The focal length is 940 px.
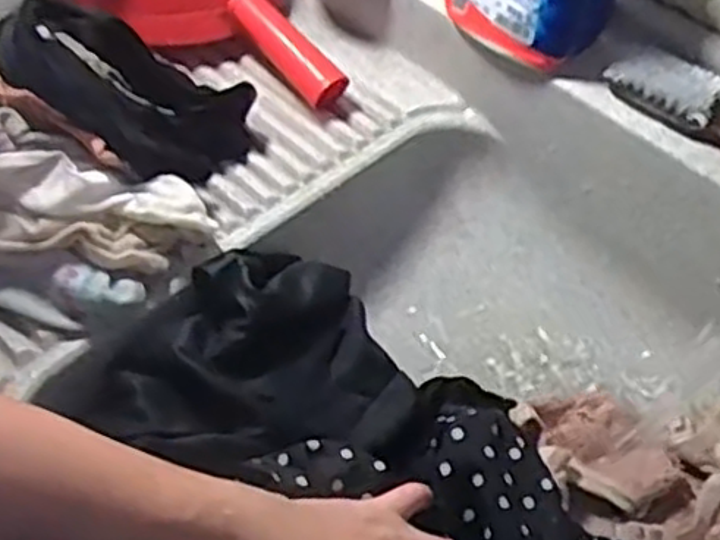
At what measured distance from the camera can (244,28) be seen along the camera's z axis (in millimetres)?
726

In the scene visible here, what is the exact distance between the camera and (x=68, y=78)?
0.592m

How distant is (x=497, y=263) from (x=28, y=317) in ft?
1.212

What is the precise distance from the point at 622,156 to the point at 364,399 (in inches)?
10.00

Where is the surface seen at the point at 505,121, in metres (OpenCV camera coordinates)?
(0.114, -0.117, 0.736)

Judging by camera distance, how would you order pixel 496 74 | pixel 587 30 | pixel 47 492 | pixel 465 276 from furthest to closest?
pixel 465 276
pixel 496 74
pixel 587 30
pixel 47 492

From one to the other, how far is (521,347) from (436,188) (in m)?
0.145

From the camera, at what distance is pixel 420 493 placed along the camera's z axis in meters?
0.558

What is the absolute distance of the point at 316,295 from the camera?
649 mm

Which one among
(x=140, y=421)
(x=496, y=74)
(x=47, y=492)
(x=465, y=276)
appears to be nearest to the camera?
(x=47, y=492)

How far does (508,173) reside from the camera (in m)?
0.760

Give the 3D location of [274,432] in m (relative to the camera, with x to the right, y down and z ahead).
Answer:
(-0.052, 0.100, 0.581)

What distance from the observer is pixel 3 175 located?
0.578 meters

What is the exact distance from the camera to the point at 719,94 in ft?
2.069

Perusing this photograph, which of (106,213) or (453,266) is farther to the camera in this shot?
(453,266)

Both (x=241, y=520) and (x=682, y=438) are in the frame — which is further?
(x=682, y=438)

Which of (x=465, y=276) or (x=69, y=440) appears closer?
(x=69, y=440)

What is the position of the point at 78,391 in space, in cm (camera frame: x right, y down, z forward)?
(-17.4, 7.5, 58.8)

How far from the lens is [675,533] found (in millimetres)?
656

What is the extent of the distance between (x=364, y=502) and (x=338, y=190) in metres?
0.253

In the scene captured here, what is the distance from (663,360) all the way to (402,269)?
21.7 centimetres

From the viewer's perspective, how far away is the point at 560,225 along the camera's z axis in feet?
2.453

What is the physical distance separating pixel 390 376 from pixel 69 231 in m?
0.233
